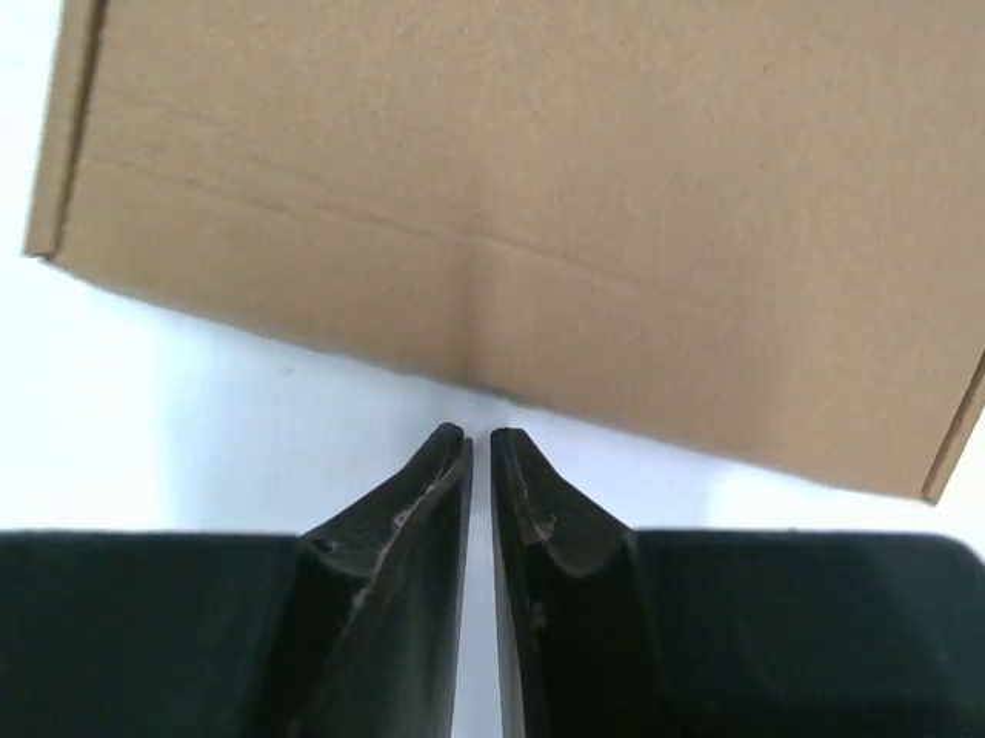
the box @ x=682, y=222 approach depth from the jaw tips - 3.8 centimeters.
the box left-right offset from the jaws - 4.9 centimeters to the right.
